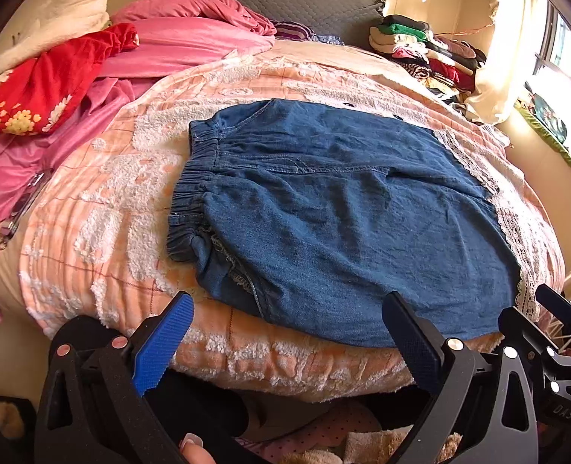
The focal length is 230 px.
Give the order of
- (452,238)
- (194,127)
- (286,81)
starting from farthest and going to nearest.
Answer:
(286,81), (194,127), (452,238)

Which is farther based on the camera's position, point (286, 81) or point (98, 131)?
point (286, 81)

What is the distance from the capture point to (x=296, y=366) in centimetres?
17.4

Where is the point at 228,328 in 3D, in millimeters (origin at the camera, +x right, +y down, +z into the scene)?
(-46, 78, 173)

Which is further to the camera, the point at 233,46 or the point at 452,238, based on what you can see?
the point at 233,46

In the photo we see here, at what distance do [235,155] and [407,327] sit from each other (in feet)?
0.759

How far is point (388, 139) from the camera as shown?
0.331 m

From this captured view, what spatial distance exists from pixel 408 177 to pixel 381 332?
0.622 ft

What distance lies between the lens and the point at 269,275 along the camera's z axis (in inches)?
6.31

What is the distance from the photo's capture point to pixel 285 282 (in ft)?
0.531

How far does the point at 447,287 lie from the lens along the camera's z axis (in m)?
0.190

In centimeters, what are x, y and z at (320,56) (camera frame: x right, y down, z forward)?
(16.2, -80.4, 83.4)

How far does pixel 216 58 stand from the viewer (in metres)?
0.557

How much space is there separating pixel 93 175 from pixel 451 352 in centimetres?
38.8

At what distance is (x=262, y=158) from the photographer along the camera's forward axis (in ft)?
0.815

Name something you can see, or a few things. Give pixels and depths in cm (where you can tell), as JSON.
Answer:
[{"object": "red flowered garment", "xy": [49, 89]}, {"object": "blue denim pants", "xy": [343, 217], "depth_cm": 21.3}]

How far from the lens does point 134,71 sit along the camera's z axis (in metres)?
0.368

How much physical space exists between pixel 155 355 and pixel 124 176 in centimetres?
25.6
